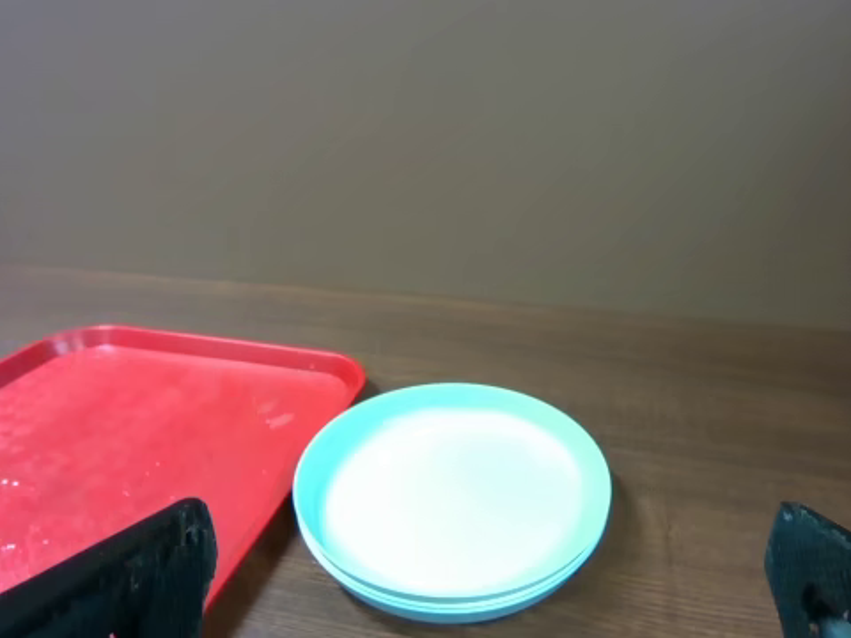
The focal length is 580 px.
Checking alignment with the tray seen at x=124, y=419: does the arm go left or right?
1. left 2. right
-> 1. left
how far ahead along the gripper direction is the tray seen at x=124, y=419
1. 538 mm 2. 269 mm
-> 2. 269 mm
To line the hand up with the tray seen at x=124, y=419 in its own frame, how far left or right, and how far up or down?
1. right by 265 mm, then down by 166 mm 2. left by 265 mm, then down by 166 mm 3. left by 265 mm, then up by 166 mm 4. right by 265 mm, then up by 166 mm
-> 2. left by 265 mm, then down by 166 mm
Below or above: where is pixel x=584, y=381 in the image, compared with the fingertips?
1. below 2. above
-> 2. above
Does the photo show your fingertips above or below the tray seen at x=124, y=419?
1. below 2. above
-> 1. below
